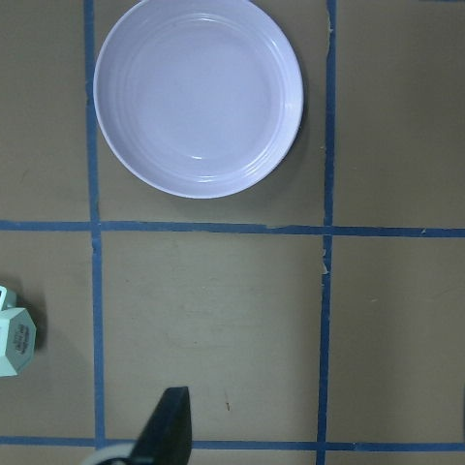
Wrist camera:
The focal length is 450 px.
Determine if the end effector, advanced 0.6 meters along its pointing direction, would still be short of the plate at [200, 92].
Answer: no
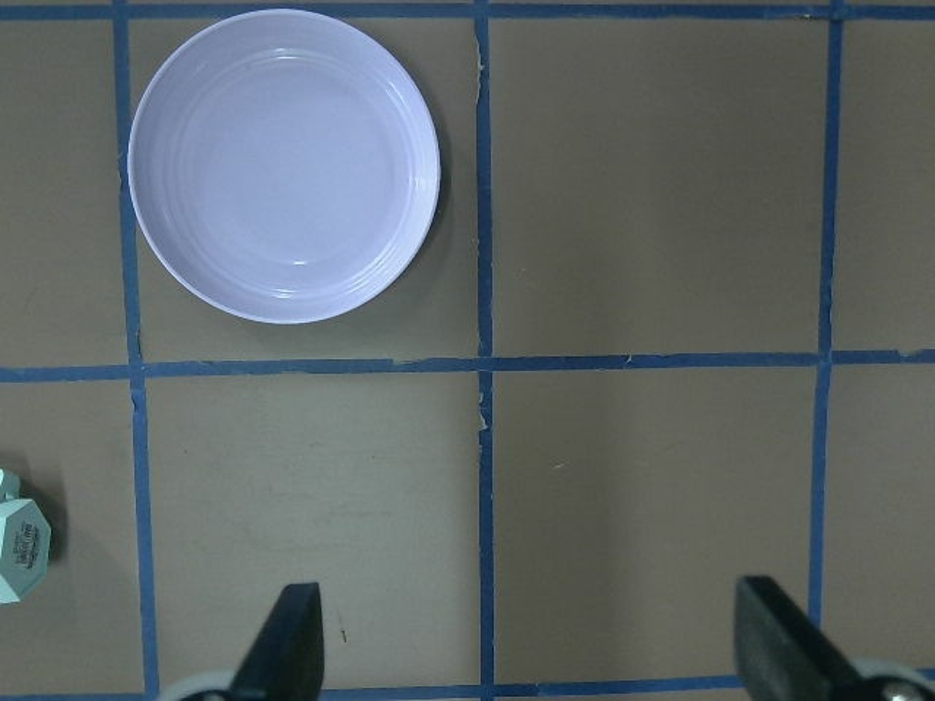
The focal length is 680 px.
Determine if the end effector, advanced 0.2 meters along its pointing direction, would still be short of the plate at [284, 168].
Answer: yes
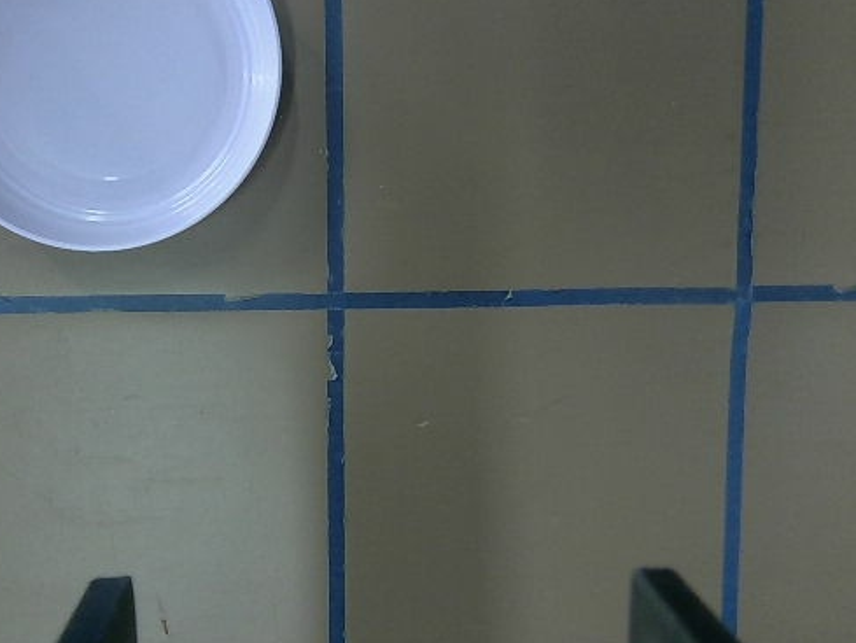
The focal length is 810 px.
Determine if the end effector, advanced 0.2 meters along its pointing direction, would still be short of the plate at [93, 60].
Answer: yes
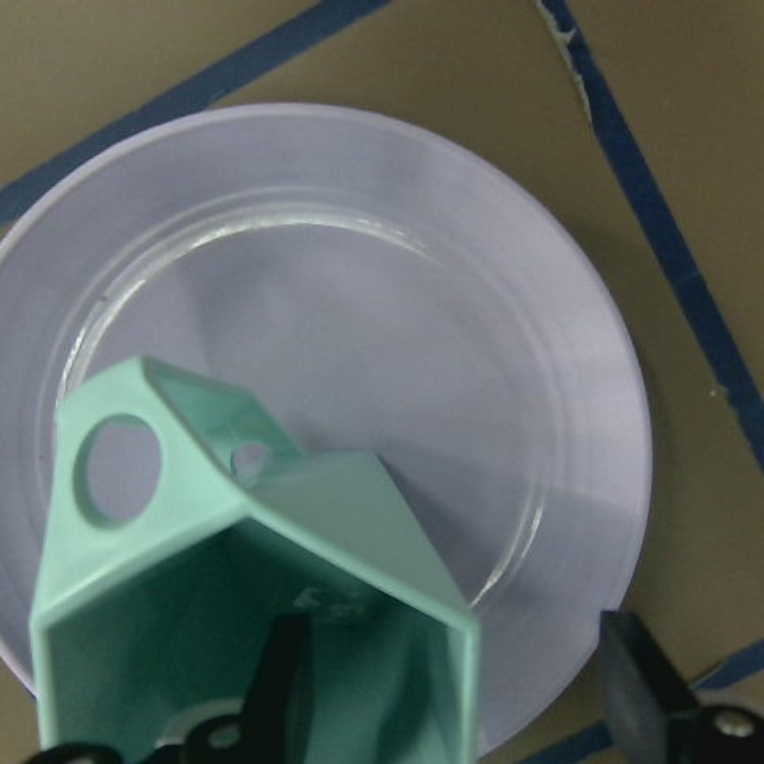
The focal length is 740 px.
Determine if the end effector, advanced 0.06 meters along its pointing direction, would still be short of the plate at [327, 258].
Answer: yes
